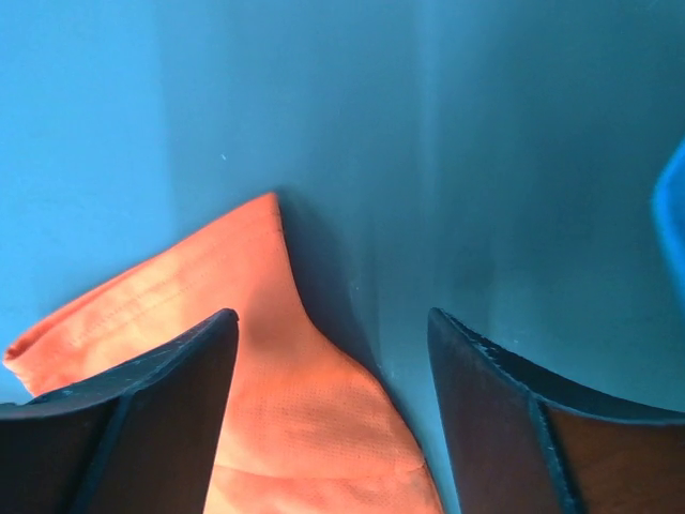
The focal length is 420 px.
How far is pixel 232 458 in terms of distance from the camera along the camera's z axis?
0.182 meters

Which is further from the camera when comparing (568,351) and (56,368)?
(56,368)

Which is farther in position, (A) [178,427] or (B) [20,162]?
(B) [20,162]

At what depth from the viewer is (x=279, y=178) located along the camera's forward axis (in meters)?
0.161

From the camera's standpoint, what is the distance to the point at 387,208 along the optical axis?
15.4cm

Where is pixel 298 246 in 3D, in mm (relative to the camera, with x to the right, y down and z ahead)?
(-17, -5, 165)

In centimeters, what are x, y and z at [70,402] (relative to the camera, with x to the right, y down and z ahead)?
(-4.6, 2.4, 7.0)

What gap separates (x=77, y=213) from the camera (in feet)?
0.610

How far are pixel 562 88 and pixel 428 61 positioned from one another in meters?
0.044

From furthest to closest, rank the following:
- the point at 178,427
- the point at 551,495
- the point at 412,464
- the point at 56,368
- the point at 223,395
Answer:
the point at 56,368
the point at 412,464
the point at 223,395
the point at 178,427
the point at 551,495

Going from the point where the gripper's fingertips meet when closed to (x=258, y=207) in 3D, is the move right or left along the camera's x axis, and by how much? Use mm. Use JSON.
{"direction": "left", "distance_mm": 28}

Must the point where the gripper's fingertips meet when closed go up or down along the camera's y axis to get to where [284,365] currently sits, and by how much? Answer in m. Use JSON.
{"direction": "down", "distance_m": 0.022}

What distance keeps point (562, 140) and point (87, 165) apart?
0.188 meters

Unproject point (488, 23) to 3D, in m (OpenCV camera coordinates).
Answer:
(0.047, -0.077, 0.134)

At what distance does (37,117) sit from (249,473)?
184mm

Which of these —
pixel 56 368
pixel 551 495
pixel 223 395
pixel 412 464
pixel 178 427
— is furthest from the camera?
pixel 56 368

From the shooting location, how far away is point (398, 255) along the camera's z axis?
0.157 meters

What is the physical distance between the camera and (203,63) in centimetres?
15.9

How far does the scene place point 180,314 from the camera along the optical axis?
18.2 centimetres

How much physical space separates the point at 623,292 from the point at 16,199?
255 mm

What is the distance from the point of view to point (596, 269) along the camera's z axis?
0.142m

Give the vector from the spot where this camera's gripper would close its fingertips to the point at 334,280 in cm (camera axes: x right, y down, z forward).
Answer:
(0.1, -1.3, 1.5)

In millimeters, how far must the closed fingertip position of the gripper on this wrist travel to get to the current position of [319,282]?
21

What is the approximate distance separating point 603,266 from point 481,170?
0.052 metres

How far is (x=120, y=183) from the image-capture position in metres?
0.178

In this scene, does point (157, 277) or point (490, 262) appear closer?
point (490, 262)
